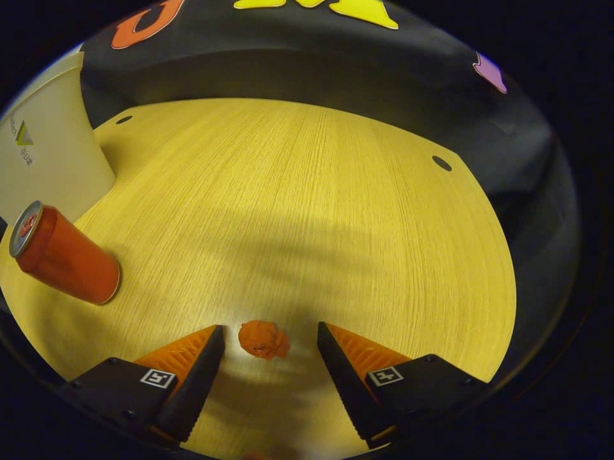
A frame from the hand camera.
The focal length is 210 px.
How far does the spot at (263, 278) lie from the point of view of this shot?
It's roughly 16.9 cm from the lens.
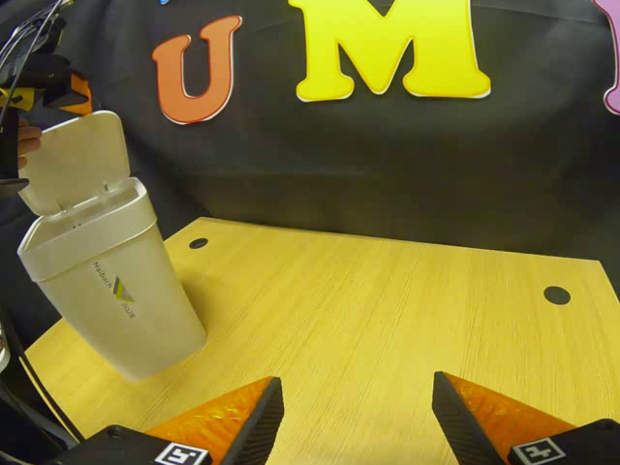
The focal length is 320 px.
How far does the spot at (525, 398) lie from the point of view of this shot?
It's roughly 27.8 cm from the lens.
